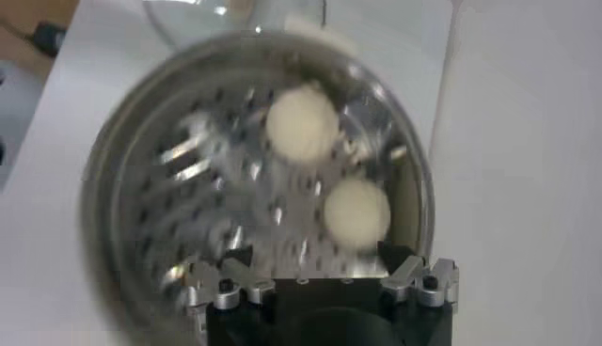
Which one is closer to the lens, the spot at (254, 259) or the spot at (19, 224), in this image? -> The spot at (254, 259) is nearer.
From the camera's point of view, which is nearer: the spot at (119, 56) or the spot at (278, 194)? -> Going with the spot at (278, 194).
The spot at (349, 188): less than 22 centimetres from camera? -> No
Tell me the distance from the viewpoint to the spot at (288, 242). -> That's 33 centimetres.
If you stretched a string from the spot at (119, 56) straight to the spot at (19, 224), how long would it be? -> Around 24 centimetres, point to point.
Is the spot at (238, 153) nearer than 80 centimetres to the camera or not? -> Yes
